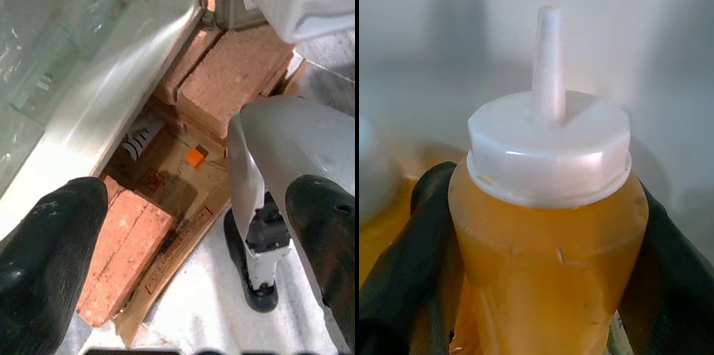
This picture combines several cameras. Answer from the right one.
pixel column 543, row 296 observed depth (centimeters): 6.2
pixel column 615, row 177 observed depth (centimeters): 6.4
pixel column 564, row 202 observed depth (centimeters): 5.9
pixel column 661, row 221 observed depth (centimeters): 6.4
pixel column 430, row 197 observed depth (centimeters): 6.8
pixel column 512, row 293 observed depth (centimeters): 6.3
